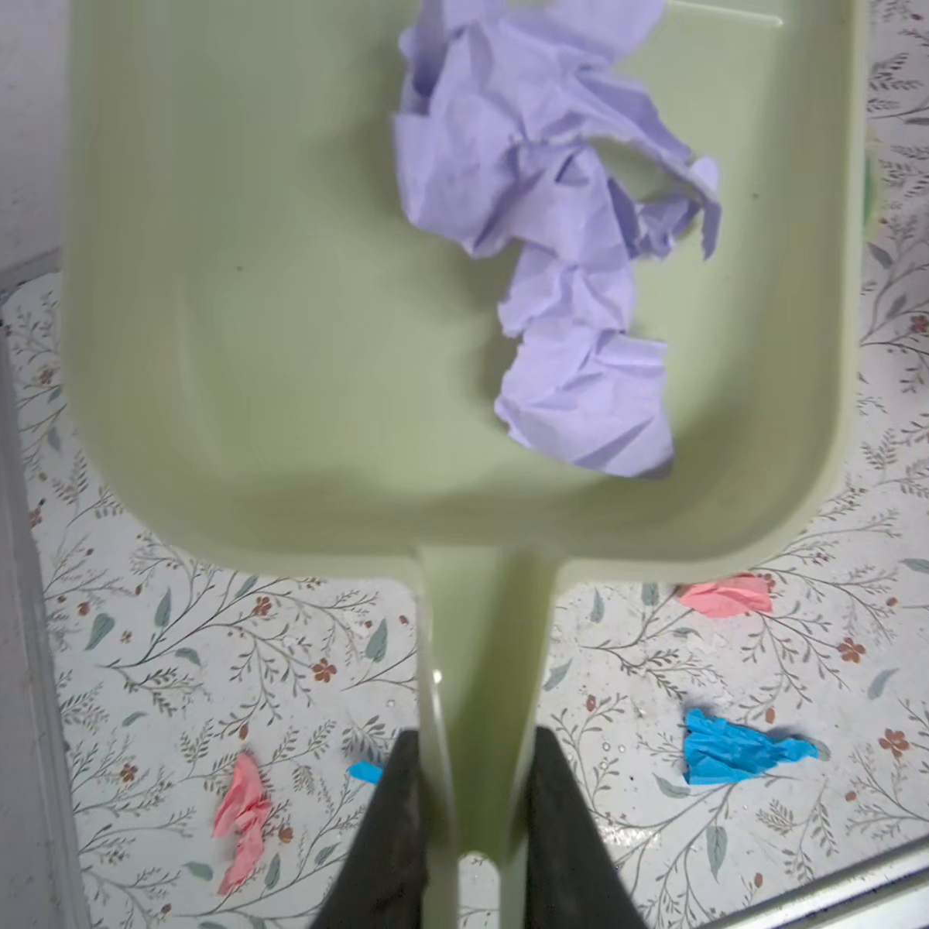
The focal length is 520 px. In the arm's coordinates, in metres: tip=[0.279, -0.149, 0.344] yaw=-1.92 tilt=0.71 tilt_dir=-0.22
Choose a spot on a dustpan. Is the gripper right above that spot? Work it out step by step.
Dustpan: at (289, 353)
Spot straight below the gripper: (470, 763)
Offset right in the picture ≈ -0.033 m
Offset up in the picture ≈ 0.070 m
Picture right, in the arm's axes = (cos(yaw), sin(yaw)) = (cos(-1.92), sin(-1.92)) = (-0.342, -0.940)
Picture up, in the arm's axes = (-sin(yaw), cos(yaw)) = (0.940, -0.342)
Move = offset right * picture right + offset up * picture up = -0.033 * (-0.342, -0.940) + 0.070 * (0.940, -0.342) = (0.077, 0.007) m
Goal = tip + move = (0.279, -0.149) + (0.077, 0.007) = (0.356, -0.142) m
Distance to move = sqrt(0.077^2 + 0.007^2) = 0.077 m
Lined up (within 0.02 m)? 0.077 >= 0.02, so no
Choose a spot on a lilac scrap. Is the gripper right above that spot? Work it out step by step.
Lilac scrap: at (511, 98)
Spot straight below the gripper: (470, 763)
Offset right in the picture ≈ 0.011 m
Offset up in the picture ≈ 0.114 m
Picture right, in the arm's axes = (cos(yaw), sin(yaw)) = (cos(-1.92), sin(-1.92)) = (-0.342, -0.940)
Picture up, in the arm's axes = (-sin(yaw), cos(yaw)) = (0.940, -0.342)
Move = offset right * picture right + offset up * picture up = 0.011 * (-0.342, -0.940) + 0.114 * (0.940, -0.342) = (0.103, -0.049) m
Goal = tip + move = (0.279, -0.149) + (0.103, -0.049) = (0.382, -0.198) m
Distance to move = sqrt(0.103^2 + (-0.049)^2) = 0.114 m
Lined up (within 0.02 m)? 0.114 >= 0.02, so no
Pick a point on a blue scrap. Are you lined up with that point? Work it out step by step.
Blue scrap: at (728, 752)
Spot straight below the gripper: (470, 763)
Offset right in the picture ≈ 0.157 m
Offset up in the picture ≈ -0.080 m (as if seen from straight overhead; perspective puts the point's pixel above the landing spot)
Picture right, in the arm's axes = (cos(yaw), sin(yaw)) = (cos(-1.92), sin(-1.92)) = (-0.342, -0.940)
Picture up, in the arm's axes = (-sin(yaw), cos(yaw)) = (0.940, -0.342)
Move = offset right * picture right + offset up * picture up = 0.157 * (-0.342, -0.940) + (-0.080) * (0.940, -0.342) = (-0.129, -0.120) m
Goal = tip + move = (0.279, -0.149) + (-0.129, -0.120) = (0.150, -0.269) m
Distance to move = sqrt((-0.129)^2 + (-0.120)^2) = 0.176 m
Lined up (within 0.02 m)? 0.176 >= 0.02, so no
